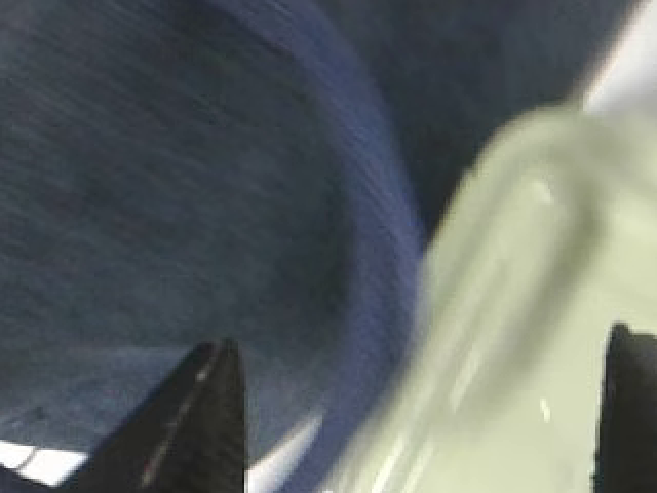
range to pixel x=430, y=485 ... 24.1 cm
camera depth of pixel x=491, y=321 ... 23.6 cm
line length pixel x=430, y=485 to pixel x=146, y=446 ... 15.8 cm
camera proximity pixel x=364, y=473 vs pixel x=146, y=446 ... Pixel x=146, y=446
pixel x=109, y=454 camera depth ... 9.3 cm
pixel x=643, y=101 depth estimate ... 27.9 cm
